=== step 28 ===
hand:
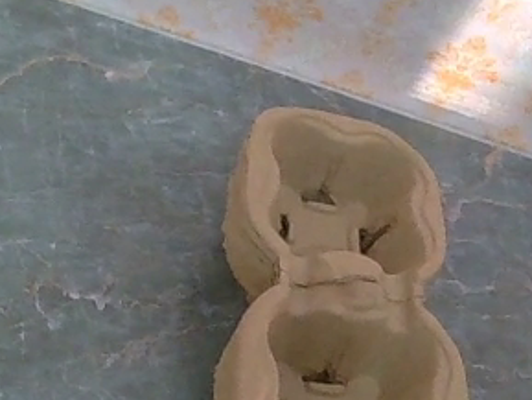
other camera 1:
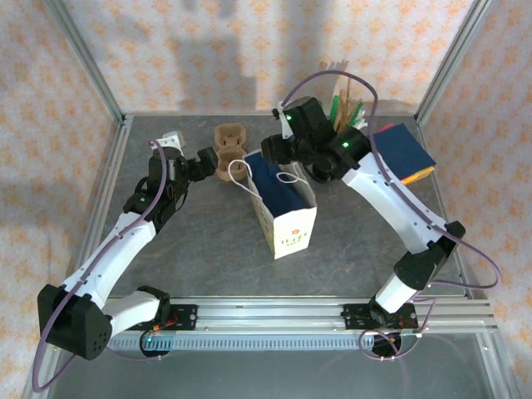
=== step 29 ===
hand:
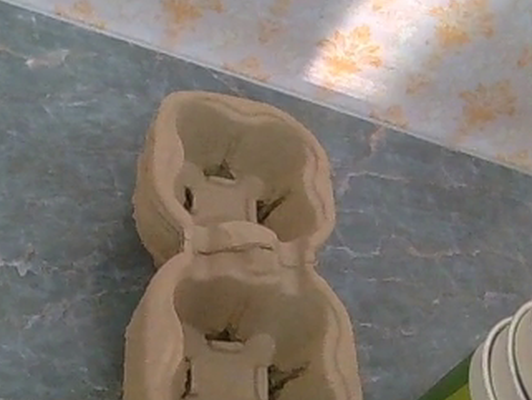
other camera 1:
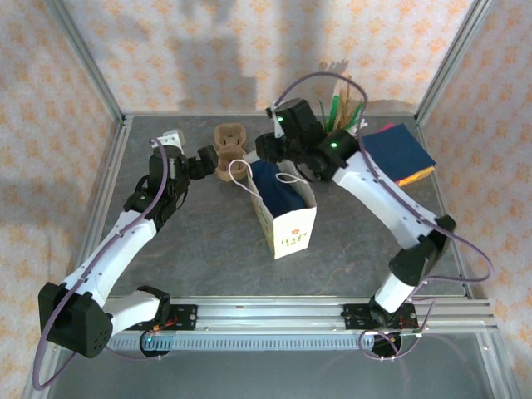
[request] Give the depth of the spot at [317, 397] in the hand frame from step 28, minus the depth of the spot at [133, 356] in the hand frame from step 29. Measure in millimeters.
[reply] 45 mm
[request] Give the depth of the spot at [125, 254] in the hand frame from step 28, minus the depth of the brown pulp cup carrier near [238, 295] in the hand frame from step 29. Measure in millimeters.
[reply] 71 mm
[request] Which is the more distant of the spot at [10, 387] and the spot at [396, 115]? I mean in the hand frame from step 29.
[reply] the spot at [396, 115]
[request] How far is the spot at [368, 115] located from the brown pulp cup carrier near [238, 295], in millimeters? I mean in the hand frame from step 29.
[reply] approx. 317 mm
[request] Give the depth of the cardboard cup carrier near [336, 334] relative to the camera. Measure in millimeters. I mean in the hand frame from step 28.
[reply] approx. 326 mm
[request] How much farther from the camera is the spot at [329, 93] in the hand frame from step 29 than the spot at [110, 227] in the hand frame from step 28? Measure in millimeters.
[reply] 169 mm
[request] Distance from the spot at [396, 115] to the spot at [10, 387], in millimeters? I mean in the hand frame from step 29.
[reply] approx. 415 mm
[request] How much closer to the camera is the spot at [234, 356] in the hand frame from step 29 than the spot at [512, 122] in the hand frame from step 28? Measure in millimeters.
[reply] 241 mm
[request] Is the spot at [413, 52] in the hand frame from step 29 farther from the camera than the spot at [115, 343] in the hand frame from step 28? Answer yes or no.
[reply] yes
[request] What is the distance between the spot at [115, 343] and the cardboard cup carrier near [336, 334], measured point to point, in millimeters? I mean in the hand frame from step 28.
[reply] approx. 113 mm
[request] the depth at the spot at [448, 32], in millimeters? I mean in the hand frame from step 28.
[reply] approx. 525 mm
